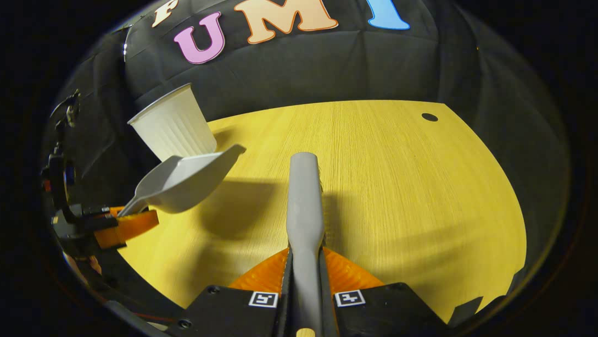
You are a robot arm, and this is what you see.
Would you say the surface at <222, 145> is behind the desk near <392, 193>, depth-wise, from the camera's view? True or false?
True
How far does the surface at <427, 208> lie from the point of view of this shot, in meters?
About 0.211 meters
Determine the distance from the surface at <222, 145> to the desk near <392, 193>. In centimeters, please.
About 45.6 centimeters
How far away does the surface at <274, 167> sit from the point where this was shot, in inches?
About 13.9 inches
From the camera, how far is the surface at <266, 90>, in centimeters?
About 66.6 centimeters
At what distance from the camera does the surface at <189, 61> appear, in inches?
About 22.0 inches
